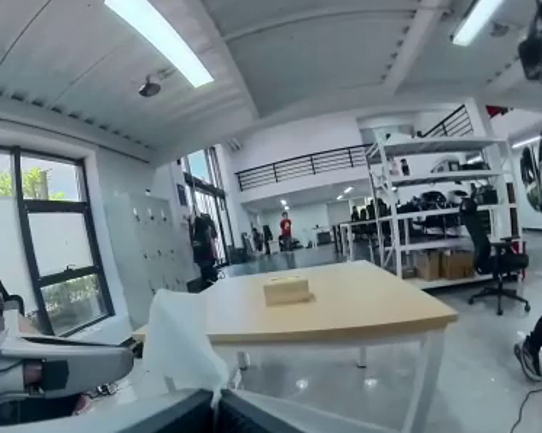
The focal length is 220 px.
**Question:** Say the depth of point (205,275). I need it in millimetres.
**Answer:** 3521 mm

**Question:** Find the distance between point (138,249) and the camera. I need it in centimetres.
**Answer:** 211.0 cm

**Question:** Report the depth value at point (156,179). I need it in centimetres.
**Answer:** 344.4 cm

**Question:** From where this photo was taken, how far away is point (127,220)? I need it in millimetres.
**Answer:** 2140 mm

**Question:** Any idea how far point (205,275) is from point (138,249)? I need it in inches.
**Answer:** 63.0 in

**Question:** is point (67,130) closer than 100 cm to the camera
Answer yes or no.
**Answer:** No

